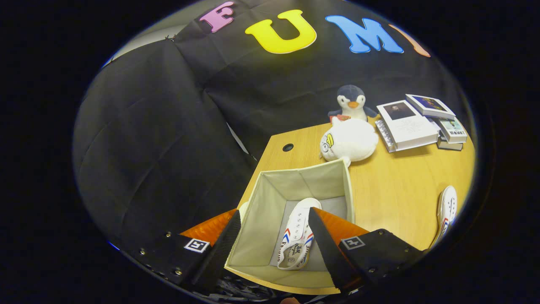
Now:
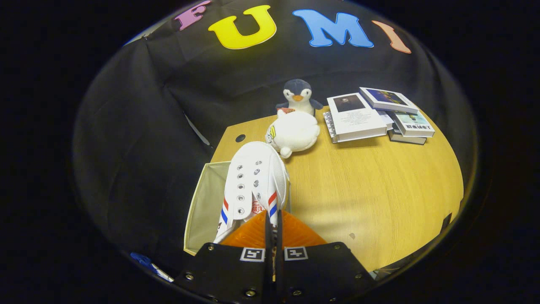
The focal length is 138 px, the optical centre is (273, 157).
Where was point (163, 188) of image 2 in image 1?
[197, 194]
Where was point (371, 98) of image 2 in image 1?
[419, 105]
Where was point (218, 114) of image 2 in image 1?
[261, 121]
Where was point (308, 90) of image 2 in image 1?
[362, 97]
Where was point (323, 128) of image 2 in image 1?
[379, 137]
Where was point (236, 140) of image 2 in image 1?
[283, 149]
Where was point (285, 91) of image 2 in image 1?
[339, 97]
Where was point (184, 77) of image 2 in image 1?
[224, 81]
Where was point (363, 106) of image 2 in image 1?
[413, 113]
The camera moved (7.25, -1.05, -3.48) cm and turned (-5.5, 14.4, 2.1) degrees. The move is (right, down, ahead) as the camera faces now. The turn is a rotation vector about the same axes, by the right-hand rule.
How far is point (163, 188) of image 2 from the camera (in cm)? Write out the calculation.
Match in image 1: (197, 194)
Lens distortion: too large to triangulate
Estimated depth: about 64.0 cm
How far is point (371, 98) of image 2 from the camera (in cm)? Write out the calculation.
Match in image 1: (419, 105)
Lens distortion: too large to triangulate
Estimated depth: about 36.8 cm
